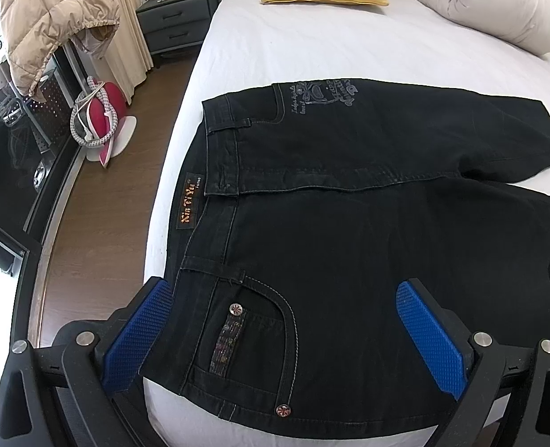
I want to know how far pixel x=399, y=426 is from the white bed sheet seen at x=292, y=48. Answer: 65.4 centimeters
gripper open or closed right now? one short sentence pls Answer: The gripper is open.
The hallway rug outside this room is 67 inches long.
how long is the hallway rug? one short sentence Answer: The hallway rug is 67 inches long.
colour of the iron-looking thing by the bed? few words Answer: pinkish red and white
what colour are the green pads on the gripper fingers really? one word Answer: Blue
